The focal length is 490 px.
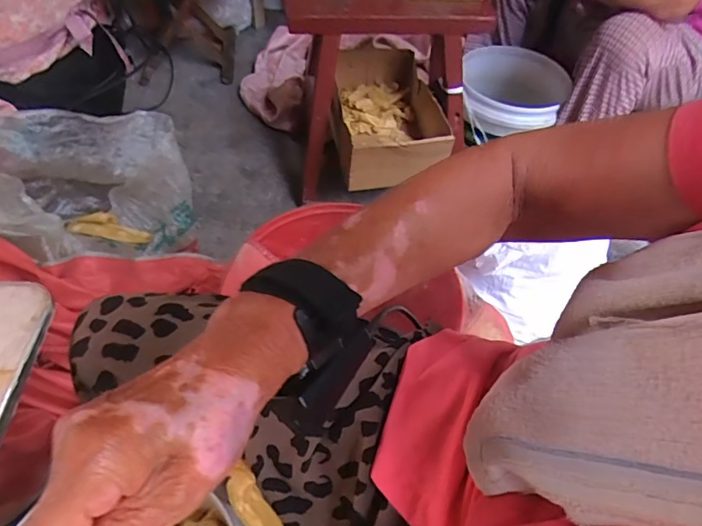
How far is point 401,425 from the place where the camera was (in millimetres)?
378

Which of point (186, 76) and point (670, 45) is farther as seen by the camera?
point (186, 76)

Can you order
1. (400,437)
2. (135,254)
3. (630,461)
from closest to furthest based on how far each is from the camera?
(630,461), (400,437), (135,254)

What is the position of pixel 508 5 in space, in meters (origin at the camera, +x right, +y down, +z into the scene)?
(0.379, -0.619, 1.182)

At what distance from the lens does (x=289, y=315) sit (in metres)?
0.243

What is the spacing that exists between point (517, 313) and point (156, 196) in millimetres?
716

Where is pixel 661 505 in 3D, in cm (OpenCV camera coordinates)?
(13.7, 10.7, 21.7)

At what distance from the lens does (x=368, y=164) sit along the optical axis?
0.945 m

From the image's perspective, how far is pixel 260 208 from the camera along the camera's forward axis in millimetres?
1133

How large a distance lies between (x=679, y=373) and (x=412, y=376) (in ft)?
0.614

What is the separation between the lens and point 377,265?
27.9 centimetres

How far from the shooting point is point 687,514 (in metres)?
0.210

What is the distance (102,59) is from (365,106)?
0.528 metres

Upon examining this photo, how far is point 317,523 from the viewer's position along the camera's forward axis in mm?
404

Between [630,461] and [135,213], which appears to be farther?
[135,213]

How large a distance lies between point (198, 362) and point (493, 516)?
187 millimetres

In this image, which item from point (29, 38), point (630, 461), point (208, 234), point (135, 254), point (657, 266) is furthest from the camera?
point (208, 234)

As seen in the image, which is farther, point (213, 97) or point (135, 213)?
point (213, 97)

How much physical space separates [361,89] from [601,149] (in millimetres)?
907

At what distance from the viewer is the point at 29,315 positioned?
1.349 ft

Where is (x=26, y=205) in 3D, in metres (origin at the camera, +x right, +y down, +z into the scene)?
(-0.547, -0.096, 0.826)

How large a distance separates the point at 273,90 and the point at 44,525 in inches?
50.29

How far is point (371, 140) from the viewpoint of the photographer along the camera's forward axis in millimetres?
1102
